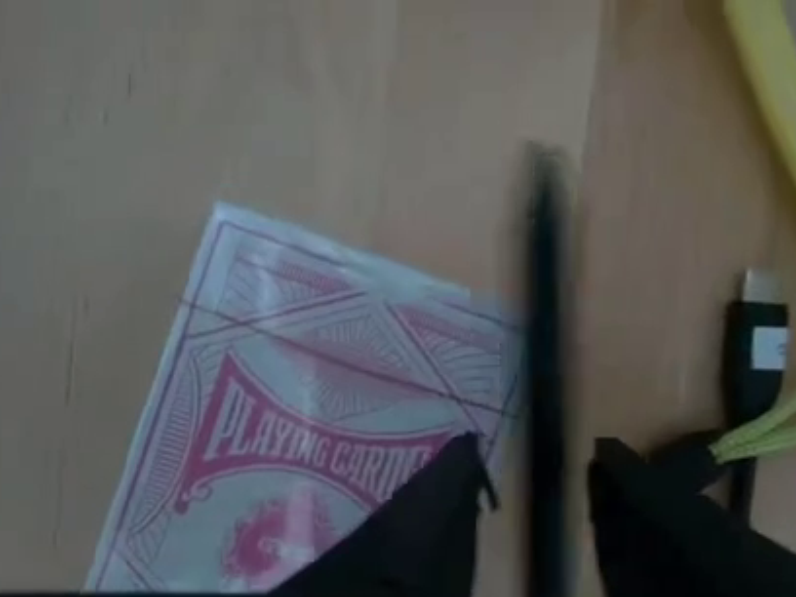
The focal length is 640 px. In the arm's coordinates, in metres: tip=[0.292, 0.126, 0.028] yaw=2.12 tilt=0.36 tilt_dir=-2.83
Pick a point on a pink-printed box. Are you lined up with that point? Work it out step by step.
Pink-printed box: at (342, 359)
Spot straight below the gripper: (513, 439)
Offset right in the image: about -0.036 m
Offset up in the image: about 0.016 m
Image right, in the arm's axes = (cos(yaw), sin(yaw)) = (cos(2.12), sin(2.12)) = (-0.522, 0.853)
Image up, in the arm's axes = (-sin(yaw), cos(yaw)) = (-0.853, -0.522)
Move = offset right * image right + offset up * image up = -0.036 * (-0.522, 0.853) + 0.016 * (-0.853, -0.522) = (0.005, -0.039) m
New position = tip + move = (0.292, 0.126) + (0.005, -0.039) = (0.297, 0.087) m
Length of the move = sqrt(0.005^2 + (-0.039)^2) = 0.039 m
Lined up (within 0.02 m)? 0.039 >= 0.02, so no
